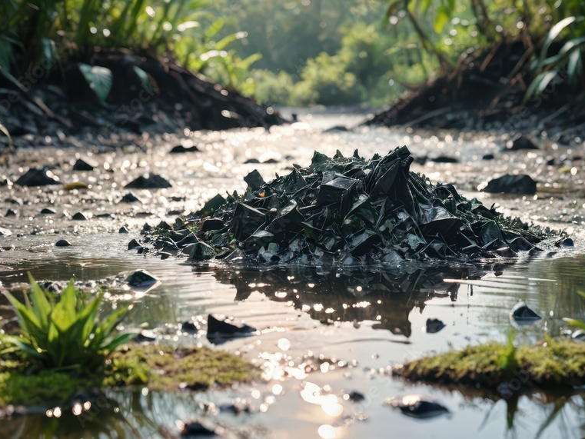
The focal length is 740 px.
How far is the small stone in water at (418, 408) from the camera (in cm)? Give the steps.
Edges: (394, 398), (448, 413)
True size ≈ 16.1 cm
Size in the image = √((448 − 394)² + (413 − 398)²) = 56 px
Distance from the camera = focal length × true size ÷ size in the image = 740 × 16.1 ÷ 56 = 212.8 cm
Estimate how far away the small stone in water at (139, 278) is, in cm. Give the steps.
Edges: (125, 282), (157, 278)
True size ≈ 14.9 cm
Size in the image = √((157 − 125)² + (282 − 278)²) = 32 px
Distance from the camera = focal length × true size ÷ size in the image = 740 × 14.9 ÷ 32 = 344.6 cm
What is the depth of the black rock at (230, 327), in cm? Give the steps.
Edges: (207, 316), (256, 330)
True size ≈ 19.0 cm
Size in the image = √((256 − 207)² + (330 − 316)²) = 51 px
Distance from the camera = focal length × true size ÷ size in the image = 740 × 19.0 ÷ 51 = 275.7 cm
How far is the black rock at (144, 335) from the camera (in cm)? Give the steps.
Edges: (135, 337), (156, 337)
True size ≈ 7.6 cm
Size in the image = 156 − 135 = 21 px
Distance from the camera = focal length × true size ÷ size in the image = 740 × 7.6 ÷ 21 = 267.8 cm
